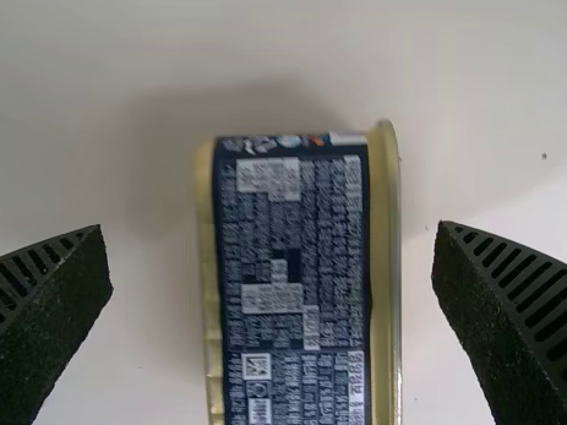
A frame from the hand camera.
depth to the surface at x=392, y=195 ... 114 millimeters
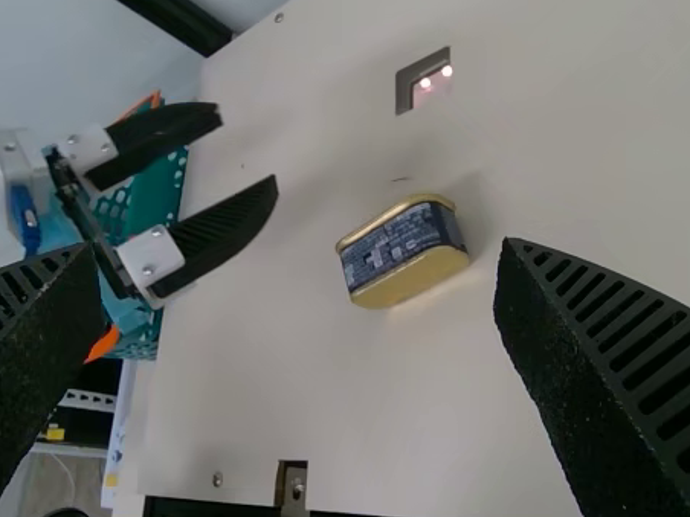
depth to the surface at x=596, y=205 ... 413 millimeters
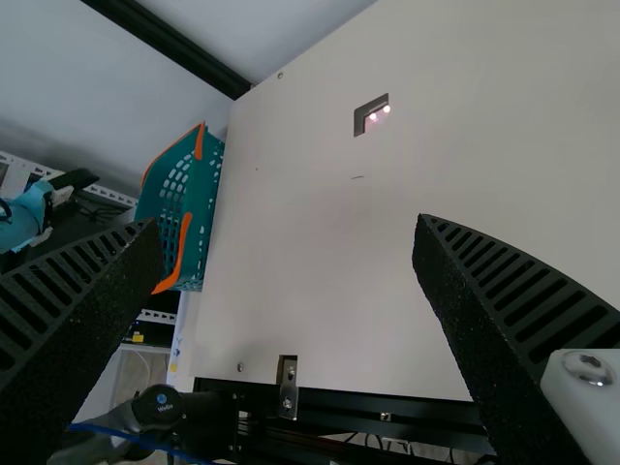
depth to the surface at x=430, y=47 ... 519 millimeters
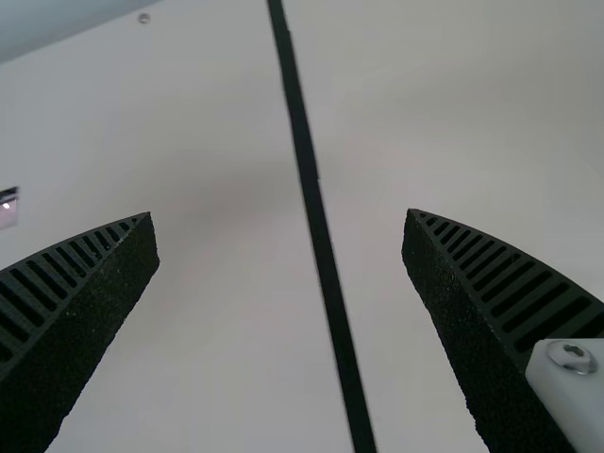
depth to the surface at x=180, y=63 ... 434 millimeters
